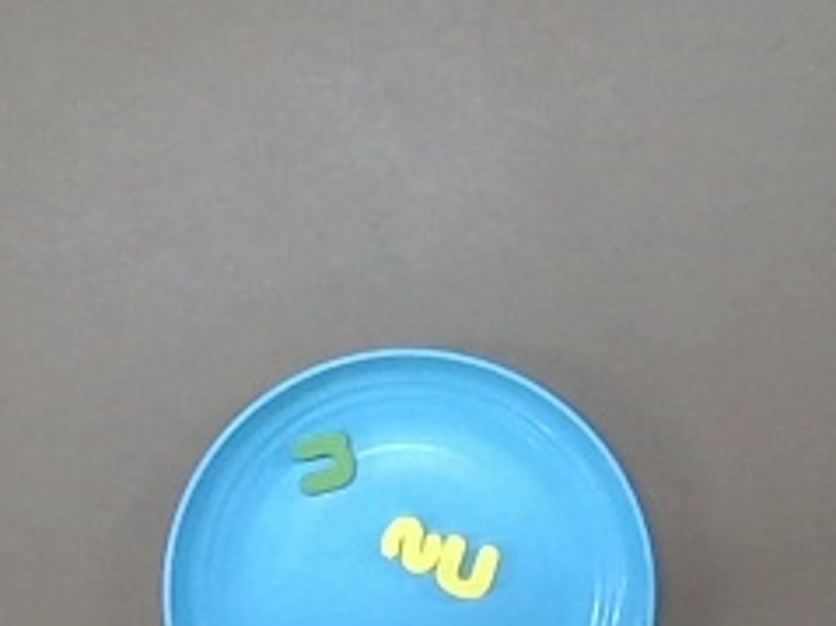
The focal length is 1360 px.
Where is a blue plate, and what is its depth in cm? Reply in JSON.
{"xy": [407, 571], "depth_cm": 55.9}
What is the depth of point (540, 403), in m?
0.540
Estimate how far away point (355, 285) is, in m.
0.562
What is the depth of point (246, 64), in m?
0.561
